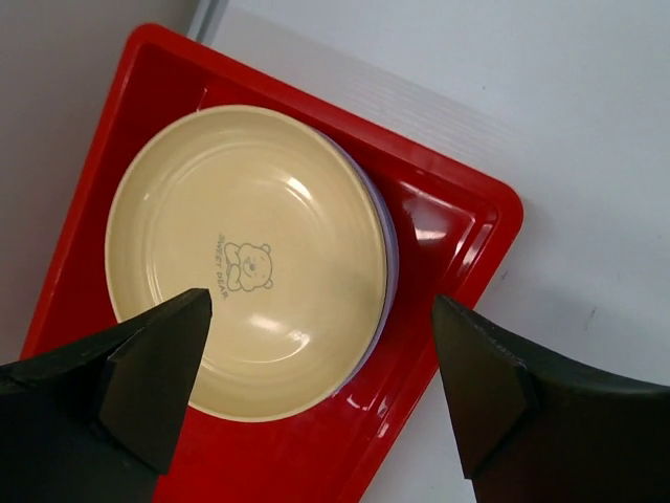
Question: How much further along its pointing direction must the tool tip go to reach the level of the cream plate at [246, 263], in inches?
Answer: about 3.5 in

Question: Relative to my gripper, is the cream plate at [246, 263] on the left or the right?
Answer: left

